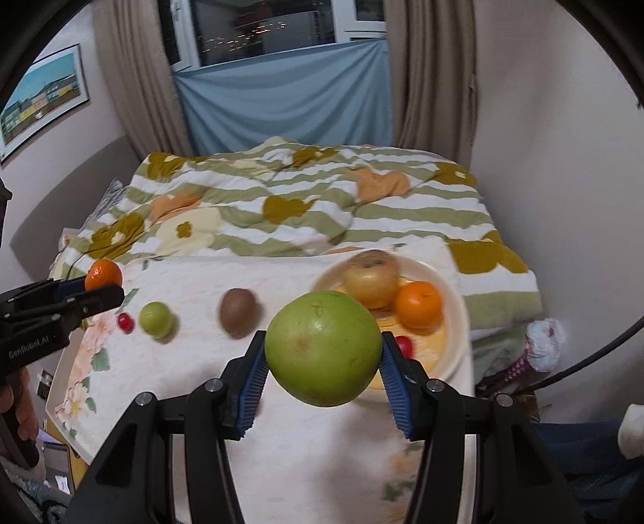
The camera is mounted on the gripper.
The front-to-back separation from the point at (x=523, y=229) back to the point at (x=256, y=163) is 0.333m.
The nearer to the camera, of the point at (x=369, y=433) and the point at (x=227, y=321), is the point at (x=369, y=433).
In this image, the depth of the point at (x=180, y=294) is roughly 0.361m.
